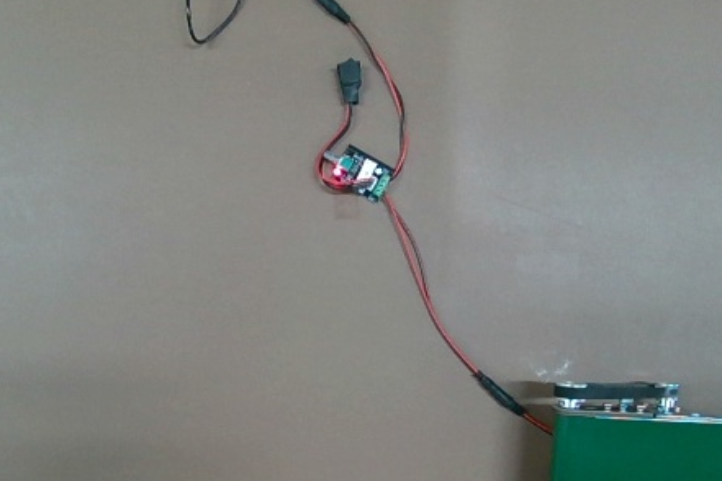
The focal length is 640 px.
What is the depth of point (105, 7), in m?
0.571
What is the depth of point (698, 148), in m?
0.591
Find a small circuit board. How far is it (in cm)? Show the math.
Pixel: (369, 175)
Opposite edges: (337, 158), (386, 188)
Size in pixels = √((386 − 337)² + (188 − 158)²) = 57 px
Real size ≈ 5.2 cm
Distance from the camera = focal length × real size / size in pixels = 640 × 5.2 / 57 = 58.4 cm
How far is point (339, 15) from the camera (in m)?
0.573
